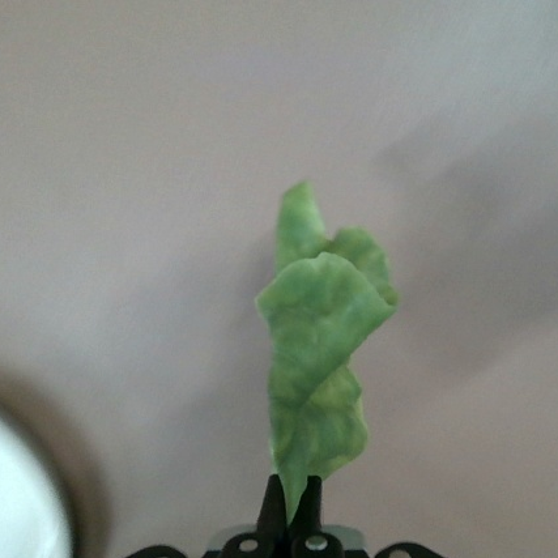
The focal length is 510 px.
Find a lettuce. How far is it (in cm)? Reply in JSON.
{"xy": [329, 297], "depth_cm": 13.9}
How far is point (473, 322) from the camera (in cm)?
25.6
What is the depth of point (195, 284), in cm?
26.7
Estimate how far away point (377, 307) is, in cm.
13.9
